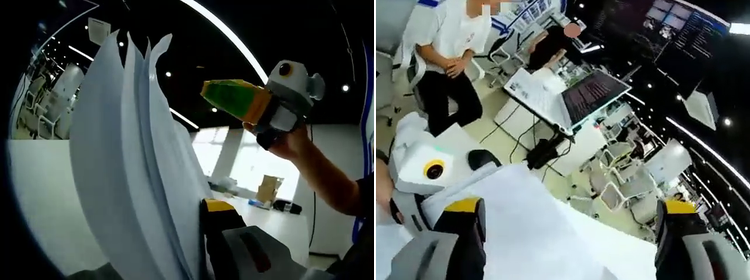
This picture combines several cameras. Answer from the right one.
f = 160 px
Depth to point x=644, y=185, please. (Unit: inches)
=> 70.0 inches.
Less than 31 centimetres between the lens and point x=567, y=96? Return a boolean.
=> False
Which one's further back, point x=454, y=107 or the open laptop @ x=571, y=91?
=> Point x=454, y=107.
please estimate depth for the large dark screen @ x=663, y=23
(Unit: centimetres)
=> 39.5 centimetres.
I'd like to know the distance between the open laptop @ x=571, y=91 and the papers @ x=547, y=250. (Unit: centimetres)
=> 68.0 centimetres.
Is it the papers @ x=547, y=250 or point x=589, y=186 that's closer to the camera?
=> The papers @ x=547, y=250.
